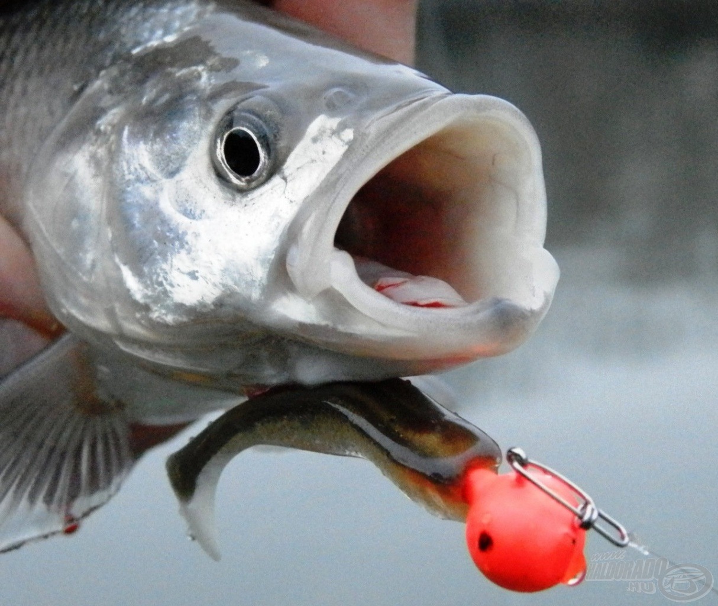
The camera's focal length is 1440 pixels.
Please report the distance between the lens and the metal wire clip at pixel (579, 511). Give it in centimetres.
19.1 centimetres
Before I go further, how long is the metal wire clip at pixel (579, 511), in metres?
0.020 metres
